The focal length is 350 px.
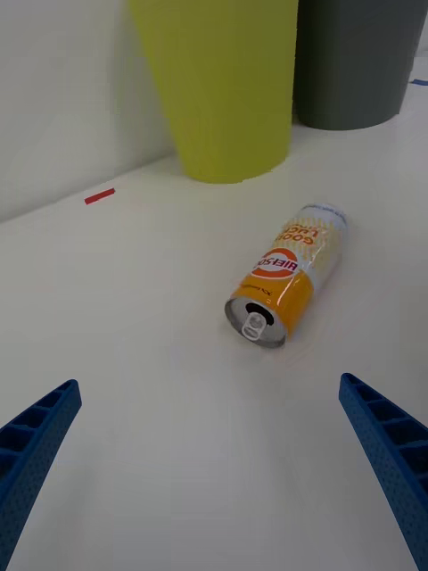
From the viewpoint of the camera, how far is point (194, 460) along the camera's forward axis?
218mm

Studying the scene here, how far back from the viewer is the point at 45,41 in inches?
16.45

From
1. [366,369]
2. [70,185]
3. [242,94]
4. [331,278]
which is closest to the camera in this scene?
[366,369]

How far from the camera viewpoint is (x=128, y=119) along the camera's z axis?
507 mm

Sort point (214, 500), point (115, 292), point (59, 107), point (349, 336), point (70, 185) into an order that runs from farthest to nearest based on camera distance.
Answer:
1. point (70, 185)
2. point (59, 107)
3. point (115, 292)
4. point (349, 336)
5. point (214, 500)

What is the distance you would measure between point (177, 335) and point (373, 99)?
1.417ft

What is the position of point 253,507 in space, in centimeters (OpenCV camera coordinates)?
(2.3, 12.3, 19.4)

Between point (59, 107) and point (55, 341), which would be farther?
point (59, 107)

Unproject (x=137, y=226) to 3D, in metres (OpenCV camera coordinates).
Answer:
(-0.092, -0.075, 0.432)

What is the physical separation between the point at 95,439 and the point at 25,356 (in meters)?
0.12

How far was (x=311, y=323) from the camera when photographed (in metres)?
0.28

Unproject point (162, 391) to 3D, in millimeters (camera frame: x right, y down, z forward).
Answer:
(-37, 77, 259)

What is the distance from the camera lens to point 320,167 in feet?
1.48

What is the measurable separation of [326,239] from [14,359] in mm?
288

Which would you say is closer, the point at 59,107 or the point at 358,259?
the point at 358,259

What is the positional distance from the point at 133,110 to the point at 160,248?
0.25 meters

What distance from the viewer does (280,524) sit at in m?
0.19

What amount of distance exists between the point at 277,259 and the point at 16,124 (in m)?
0.40

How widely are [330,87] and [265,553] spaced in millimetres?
530

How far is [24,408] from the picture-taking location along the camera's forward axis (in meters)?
0.27

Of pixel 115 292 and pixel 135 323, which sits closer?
pixel 135 323

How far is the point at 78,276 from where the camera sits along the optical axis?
380 mm

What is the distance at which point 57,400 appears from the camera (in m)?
0.13
